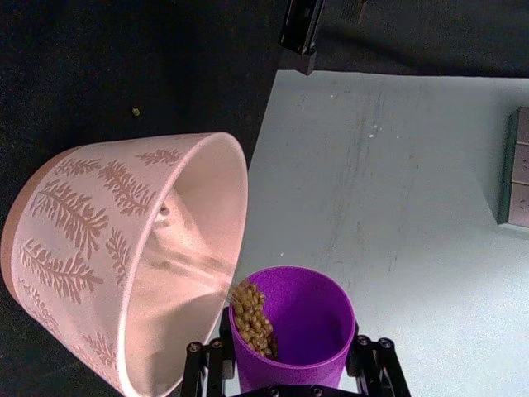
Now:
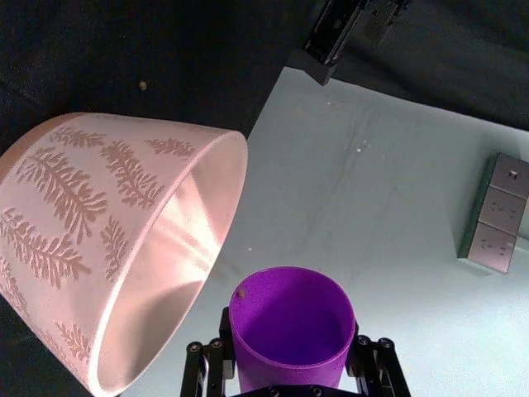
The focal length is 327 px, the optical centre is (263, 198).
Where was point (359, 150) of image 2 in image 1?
[371, 135]
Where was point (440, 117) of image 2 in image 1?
[448, 85]
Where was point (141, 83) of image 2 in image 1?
[134, 110]
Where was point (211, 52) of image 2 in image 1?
[197, 69]
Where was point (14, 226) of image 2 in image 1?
[35, 255]
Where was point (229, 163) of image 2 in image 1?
[227, 166]
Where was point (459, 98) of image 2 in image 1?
[463, 61]
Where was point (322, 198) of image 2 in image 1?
[344, 190]
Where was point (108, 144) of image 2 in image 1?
[104, 166]
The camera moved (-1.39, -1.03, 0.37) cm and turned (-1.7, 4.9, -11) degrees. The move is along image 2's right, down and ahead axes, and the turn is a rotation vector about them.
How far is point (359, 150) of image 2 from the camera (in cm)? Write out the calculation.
Same point in image 1: (371, 135)
Lens distortion: small
With the camera's turn undone = (371, 135) rotated by (1.7, -4.9, 11) degrees = (352, 145)
Disparity in x = 352 - 359 = -7 px, too small to triangulate
Depth ≈ 79.1 cm
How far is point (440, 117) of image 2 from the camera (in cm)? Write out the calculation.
Same point in image 1: (448, 85)
Lens distortion: small
With the camera's turn undone = (448, 85) rotated by (1.7, -4.9, 11) degrees = (432, 113)
Disparity in x = 432 - 440 = -8 px, too small to triangulate
Depth ≈ 80.4 cm
